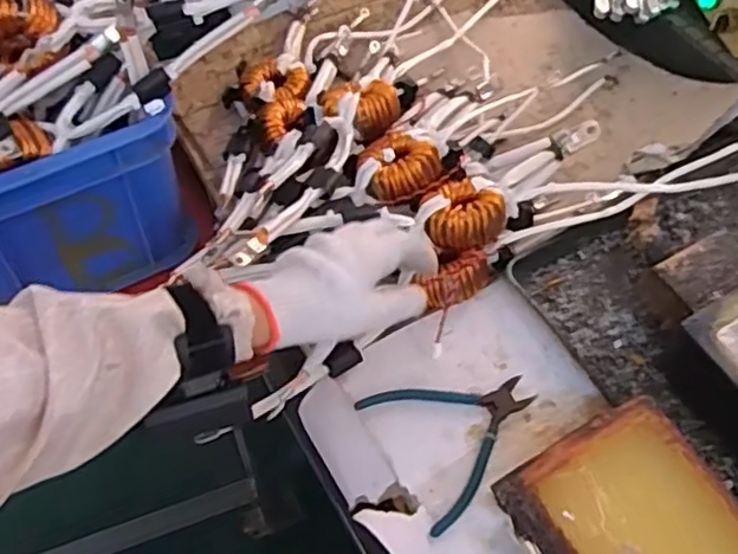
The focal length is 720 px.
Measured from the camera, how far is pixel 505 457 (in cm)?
58.5

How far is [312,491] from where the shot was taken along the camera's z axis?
1288 mm

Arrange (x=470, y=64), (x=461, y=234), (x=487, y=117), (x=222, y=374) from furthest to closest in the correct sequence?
(x=470, y=64), (x=487, y=117), (x=461, y=234), (x=222, y=374)

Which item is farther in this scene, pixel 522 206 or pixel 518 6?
pixel 518 6

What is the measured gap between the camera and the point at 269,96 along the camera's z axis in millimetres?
797

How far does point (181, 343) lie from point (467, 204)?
0.31 meters

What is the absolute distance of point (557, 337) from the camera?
653mm

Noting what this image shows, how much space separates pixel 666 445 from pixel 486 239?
0.24 metres

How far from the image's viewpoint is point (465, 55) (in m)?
0.90

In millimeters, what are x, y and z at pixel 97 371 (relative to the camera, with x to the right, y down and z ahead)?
(-149, 52, 400)

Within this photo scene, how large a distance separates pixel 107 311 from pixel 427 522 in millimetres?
298

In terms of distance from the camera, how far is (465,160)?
29.63 inches

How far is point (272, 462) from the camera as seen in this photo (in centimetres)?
129.4

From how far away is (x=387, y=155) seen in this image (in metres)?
0.70

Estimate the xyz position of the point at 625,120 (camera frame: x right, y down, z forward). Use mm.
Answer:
(306, -187, 847)

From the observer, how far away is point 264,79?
2.672 feet

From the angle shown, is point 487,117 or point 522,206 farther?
point 487,117

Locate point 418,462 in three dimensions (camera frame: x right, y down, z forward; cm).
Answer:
(4.0, 15.2, 59.0)

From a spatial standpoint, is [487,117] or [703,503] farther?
[487,117]

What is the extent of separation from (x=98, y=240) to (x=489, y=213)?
1.230ft

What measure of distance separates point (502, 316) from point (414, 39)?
43.6 cm

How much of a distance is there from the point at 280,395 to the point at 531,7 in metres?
0.68

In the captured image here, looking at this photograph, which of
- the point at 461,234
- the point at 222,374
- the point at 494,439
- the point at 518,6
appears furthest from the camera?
the point at 518,6
